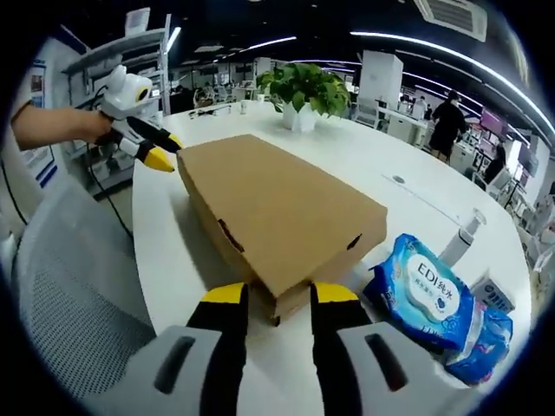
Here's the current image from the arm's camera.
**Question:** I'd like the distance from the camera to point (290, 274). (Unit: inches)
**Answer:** Close to 4.3 inches.

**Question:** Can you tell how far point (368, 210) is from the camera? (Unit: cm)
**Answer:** 16.3 centimetres.

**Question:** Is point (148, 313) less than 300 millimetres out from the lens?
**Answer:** yep

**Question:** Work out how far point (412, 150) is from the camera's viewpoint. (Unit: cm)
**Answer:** About 69.8 centimetres.

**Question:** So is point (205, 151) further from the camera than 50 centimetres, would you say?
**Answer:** nope

